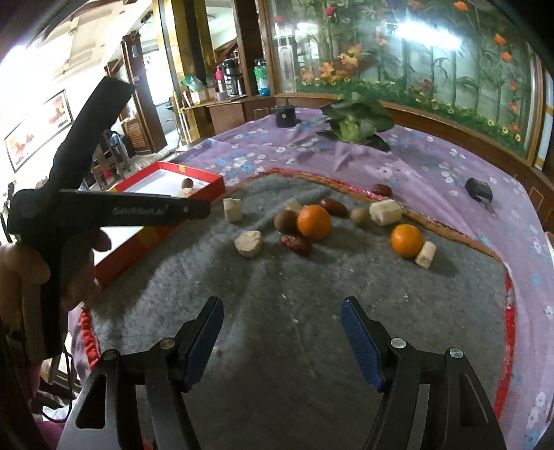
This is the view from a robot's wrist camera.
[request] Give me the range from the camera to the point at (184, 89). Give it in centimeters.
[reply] About 149.4 cm.
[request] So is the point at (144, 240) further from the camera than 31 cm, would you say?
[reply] No
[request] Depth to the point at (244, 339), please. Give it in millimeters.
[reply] The depth is 152 mm.
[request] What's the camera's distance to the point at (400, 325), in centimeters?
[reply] I'd estimate 14.4 cm.
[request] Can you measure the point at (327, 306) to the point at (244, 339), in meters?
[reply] Just about 0.070 m.
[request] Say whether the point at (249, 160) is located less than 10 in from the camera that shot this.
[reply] No
